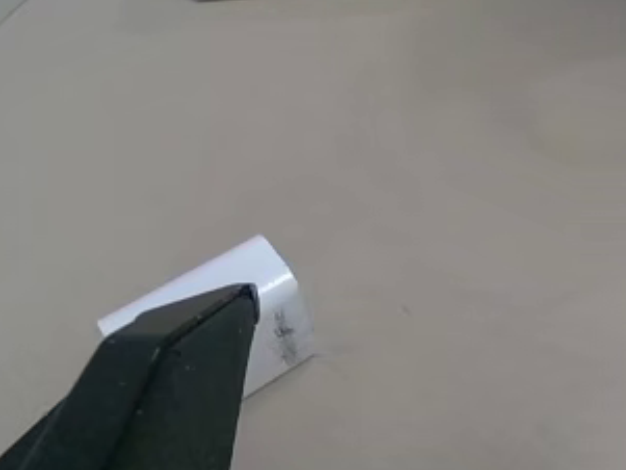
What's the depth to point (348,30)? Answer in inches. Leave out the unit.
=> 12.5
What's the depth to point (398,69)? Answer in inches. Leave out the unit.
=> 11.7
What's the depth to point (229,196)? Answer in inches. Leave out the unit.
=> 10.6
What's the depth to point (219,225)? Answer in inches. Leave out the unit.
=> 10.3
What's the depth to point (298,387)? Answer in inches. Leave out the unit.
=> 8.7
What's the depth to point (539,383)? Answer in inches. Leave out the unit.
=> 8.2
